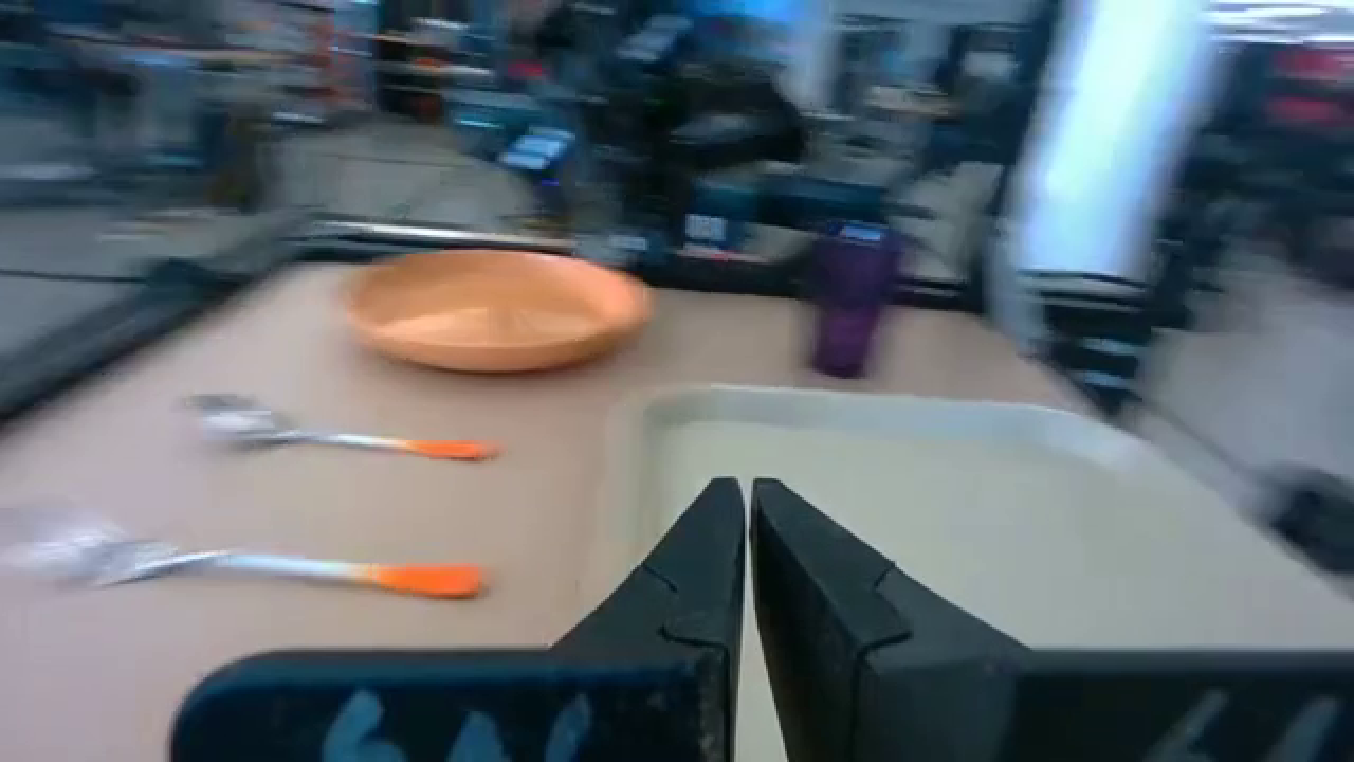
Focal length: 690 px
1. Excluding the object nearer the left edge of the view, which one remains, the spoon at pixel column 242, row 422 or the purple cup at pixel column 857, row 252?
the purple cup
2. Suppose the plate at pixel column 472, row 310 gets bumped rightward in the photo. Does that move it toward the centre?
yes
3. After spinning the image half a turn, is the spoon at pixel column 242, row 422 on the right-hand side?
yes
